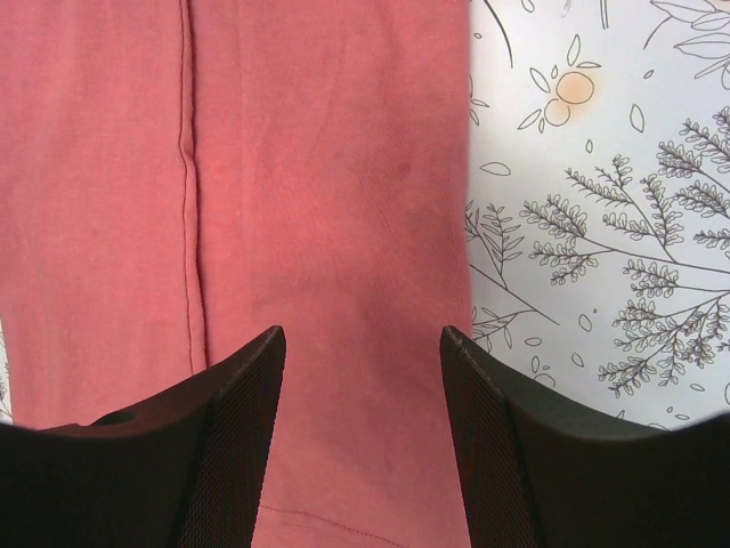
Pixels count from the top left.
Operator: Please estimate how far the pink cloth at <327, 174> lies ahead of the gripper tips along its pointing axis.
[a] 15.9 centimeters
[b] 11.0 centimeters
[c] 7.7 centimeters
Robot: [c] 7.7 centimeters
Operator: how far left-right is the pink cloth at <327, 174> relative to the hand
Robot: Left: 1.5 centimeters.
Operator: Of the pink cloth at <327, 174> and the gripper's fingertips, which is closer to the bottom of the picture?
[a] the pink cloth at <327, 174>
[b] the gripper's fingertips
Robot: [b] the gripper's fingertips
